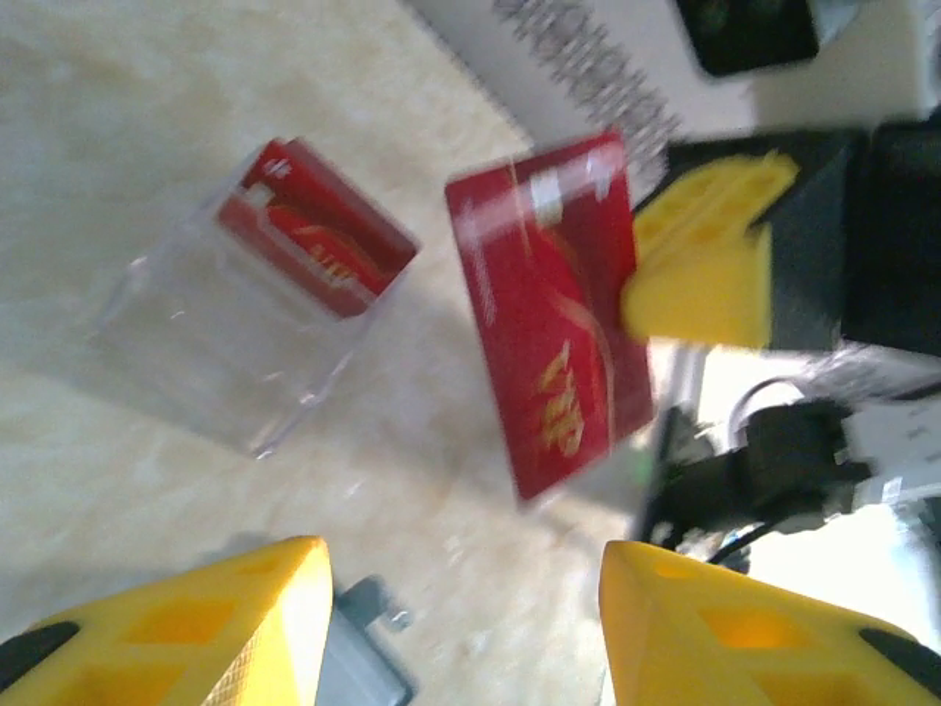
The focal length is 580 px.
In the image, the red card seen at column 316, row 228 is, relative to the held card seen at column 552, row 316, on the left.
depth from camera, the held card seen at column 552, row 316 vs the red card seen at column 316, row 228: closer
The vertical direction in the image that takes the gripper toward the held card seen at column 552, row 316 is up.
